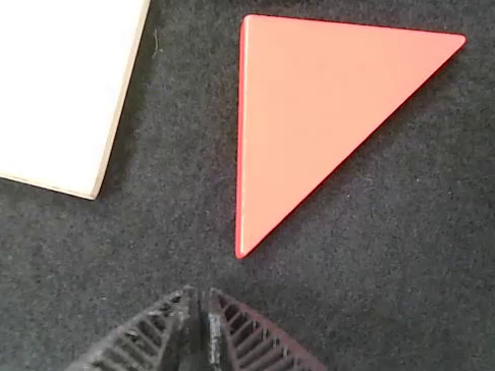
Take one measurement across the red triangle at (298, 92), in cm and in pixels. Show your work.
Actual span ≈ 4.9 cm
Edge pixels: (240, 32), (354, 150)
Span in the image = √((354 - 240)² + (150 - 32)²) = 164 px
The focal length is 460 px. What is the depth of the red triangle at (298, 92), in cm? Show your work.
Distance from the camera = focal length × actual span / span in the image = 460 × 4.9 / 164 = 13.7 cm
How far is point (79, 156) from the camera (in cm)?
13.3
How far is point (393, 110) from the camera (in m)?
0.142
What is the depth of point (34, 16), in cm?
13.4
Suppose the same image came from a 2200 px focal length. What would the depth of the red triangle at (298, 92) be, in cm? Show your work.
Distance from the camera = focal length × actual span / span in the image = 2200 × 4.9 / 164 = 65.7 cm
